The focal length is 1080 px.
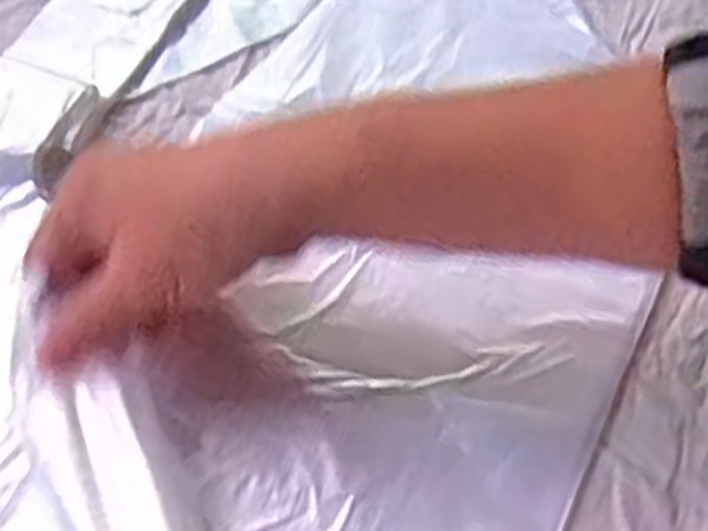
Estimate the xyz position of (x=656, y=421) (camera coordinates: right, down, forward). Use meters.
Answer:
(0.107, 0.055, 0.382)

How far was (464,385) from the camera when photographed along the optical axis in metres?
0.393

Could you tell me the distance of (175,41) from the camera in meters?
0.500

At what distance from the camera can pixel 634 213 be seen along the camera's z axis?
0.342m

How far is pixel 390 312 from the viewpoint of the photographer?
16.09 inches

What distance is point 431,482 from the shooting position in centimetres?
37.4

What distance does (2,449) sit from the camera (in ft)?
1.269

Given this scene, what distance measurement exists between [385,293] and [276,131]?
0.094 meters

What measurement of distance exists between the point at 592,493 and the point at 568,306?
72 millimetres

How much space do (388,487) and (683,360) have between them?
0.118 m

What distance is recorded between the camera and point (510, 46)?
479 millimetres

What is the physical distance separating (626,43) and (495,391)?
0.184 m

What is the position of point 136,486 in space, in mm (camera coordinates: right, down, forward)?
(-70, 71, 347)

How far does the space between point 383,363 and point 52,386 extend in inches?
4.66

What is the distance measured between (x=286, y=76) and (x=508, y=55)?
3.90 inches

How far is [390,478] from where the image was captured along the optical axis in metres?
0.375

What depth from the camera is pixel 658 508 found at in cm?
36.7

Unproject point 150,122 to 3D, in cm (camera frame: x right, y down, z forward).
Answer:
(-9.0, -6.3, 47.5)
